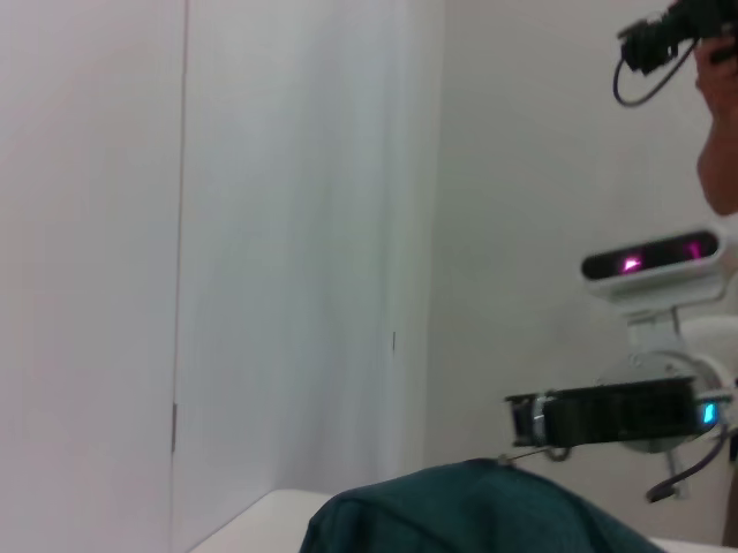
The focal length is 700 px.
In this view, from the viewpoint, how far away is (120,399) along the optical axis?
557 millimetres

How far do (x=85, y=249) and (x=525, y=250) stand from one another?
1.364 metres

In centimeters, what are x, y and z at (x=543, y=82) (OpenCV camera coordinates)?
(44.3, -48.4, 172.5)

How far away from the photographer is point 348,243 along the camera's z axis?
1096 millimetres

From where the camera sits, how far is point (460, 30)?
5.815 ft

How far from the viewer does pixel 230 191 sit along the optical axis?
2.338 ft

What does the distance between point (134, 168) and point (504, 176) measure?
4.299 feet

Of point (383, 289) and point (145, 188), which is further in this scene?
point (383, 289)

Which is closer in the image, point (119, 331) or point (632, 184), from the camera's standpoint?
point (119, 331)

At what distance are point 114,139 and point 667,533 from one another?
160.1cm

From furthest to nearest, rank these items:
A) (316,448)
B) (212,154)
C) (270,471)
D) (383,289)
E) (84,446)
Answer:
1. (383,289)
2. (316,448)
3. (270,471)
4. (212,154)
5. (84,446)

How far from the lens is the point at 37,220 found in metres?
0.465

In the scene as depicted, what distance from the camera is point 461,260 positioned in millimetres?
1769

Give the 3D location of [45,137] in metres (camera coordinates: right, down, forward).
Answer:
(-0.209, -0.094, 0.469)

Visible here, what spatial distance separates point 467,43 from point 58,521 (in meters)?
1.558

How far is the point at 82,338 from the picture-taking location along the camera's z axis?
20.15 inches

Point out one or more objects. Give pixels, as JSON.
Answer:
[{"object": "bag", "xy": [484, 512]}]

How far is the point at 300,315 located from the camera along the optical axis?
2.993ft
